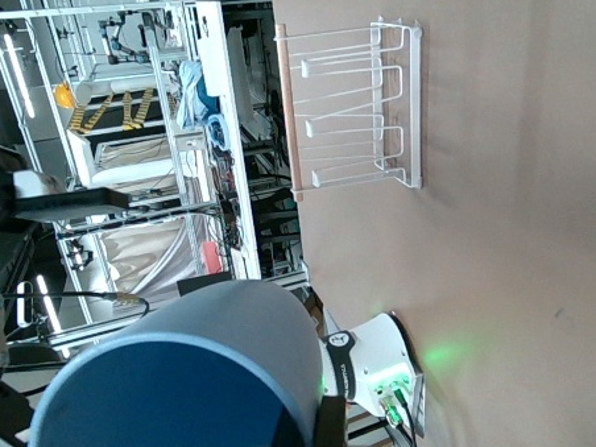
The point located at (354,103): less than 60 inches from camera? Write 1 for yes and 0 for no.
1
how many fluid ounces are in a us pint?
there are 16 us fluid ounces in a us pint.
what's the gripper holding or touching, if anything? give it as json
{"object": "blue-grey cylindrical object, possibly a cup", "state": "appears to be held, but the contact isn't clearly visible"}
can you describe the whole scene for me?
the view is turned sideways, with a plain beige tabletop on the right and a white wire rack with a wooden bar standing on it. a big blue-grey cylindrical object fills the bottom left, next to a white device with green lights. behind the table there's a cluttered lab area with metal frames, cables, bright tube lights and a robot arm.
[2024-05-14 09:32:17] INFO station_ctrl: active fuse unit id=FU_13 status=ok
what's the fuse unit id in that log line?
FU_13
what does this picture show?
it's a sideways robot camera view of a tabletop with a white wire rack, a large blue-grey cylindrical object up close and a busy lab in the background.
